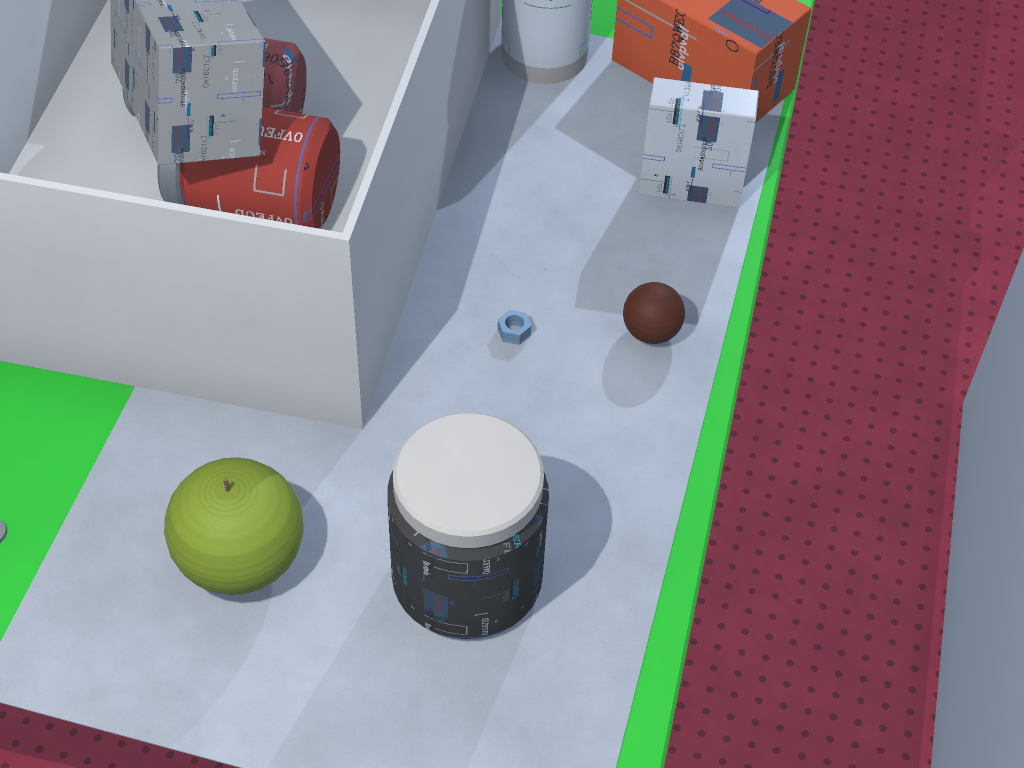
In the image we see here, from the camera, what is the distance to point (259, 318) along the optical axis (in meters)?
0.967

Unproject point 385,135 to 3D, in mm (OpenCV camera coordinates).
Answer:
(-72, -141, 949)

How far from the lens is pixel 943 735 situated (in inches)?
61.42

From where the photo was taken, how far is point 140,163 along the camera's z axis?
116.5cm

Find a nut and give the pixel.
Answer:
(514,320)

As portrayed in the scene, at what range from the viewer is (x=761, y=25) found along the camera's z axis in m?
1.161

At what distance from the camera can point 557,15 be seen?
1.183m

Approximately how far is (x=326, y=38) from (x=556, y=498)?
0.444m

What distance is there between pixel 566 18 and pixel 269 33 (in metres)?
0.231

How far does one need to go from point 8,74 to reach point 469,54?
313 mm

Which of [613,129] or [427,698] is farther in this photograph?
[613,129]

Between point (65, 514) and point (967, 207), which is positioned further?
point (967, 207)

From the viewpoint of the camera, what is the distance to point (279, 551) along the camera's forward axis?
92.0 cm

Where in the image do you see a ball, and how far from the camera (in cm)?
(654, 312), 105.1 cm

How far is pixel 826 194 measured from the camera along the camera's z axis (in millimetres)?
2066

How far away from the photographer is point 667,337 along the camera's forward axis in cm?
106.1

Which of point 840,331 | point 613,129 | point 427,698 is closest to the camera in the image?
point 427,698

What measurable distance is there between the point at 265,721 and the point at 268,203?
346mm

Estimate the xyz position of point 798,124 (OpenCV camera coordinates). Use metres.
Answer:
(0.368, -0.333, 2.142)
